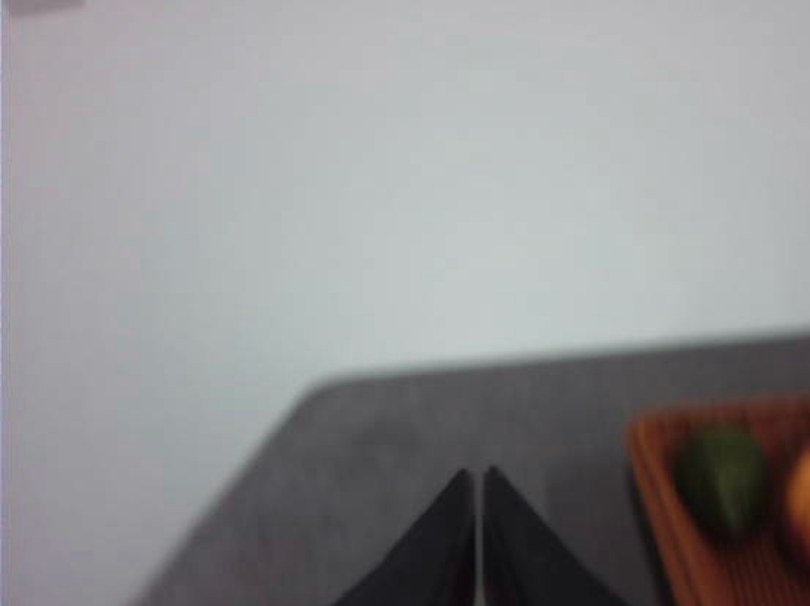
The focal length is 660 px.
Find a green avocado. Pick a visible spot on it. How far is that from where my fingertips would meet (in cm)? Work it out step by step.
Where the fingertips would meet: at (485, 488), depth ≈ 12.3 cm
Green avocado: at (721, 474), depth ≈ 39.4 cm
Ahead = object depth − fingertip depth = 39.4 − 12.3 = 27.1 cm
Right of the fingertips ≈ 14.2 cm
Down from the fingertips ≈ 5.7 cm
Straight-line distance = √(ahead² + right² + down²) = √(27.1² + 14.2² + 5.7²) = 31.1 cm
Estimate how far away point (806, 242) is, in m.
0.718
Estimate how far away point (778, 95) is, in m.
0.673
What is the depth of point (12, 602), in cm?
88.5
